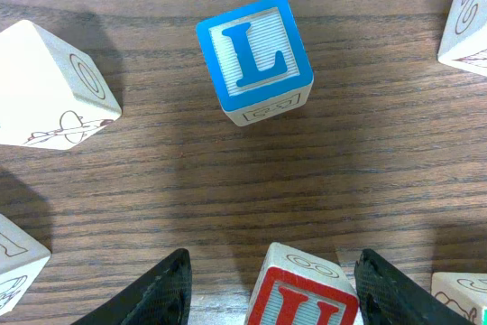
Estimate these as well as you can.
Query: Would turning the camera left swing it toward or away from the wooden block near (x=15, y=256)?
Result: toward
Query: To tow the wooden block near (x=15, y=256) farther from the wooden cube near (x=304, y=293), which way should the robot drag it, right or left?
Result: left
